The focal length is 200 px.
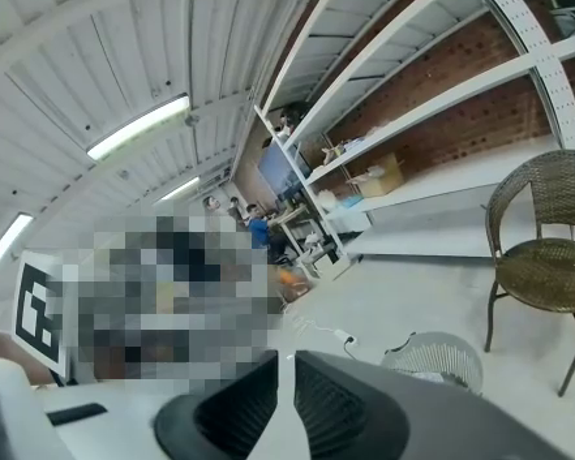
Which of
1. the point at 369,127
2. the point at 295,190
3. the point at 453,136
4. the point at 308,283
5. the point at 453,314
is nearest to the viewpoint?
the point at 453,314

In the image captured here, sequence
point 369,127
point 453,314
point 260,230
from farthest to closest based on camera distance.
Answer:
point 260,230
point 369,127
point 453,314

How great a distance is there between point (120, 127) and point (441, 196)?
3140 mm

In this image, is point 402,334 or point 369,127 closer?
point 402,334

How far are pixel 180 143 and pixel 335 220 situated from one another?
2.997 m

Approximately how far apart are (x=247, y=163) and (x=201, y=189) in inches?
71.97

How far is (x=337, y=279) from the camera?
78.15 inches

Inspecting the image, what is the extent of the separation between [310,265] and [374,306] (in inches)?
39.69

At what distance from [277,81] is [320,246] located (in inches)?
72.60

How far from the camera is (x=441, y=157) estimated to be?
136.5 cm

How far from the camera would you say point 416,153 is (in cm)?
153.6

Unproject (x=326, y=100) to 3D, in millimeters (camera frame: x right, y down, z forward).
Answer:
(268, -905, 1265)

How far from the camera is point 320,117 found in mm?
1635

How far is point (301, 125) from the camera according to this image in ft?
5.223

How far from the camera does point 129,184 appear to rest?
3101mm

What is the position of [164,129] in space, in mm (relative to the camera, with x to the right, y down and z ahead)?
(-1663, -1427, 2365)

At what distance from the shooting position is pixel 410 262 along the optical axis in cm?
150.8

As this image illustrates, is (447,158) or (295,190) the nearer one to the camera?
(447,158)

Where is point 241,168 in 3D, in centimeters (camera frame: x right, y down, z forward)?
(-119.5, -163.7, 511.3)

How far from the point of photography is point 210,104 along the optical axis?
2.701 metres

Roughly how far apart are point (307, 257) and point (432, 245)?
163.6 cm

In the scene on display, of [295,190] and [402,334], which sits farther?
[295,190]

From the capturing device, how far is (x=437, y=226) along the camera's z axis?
4.611 ft
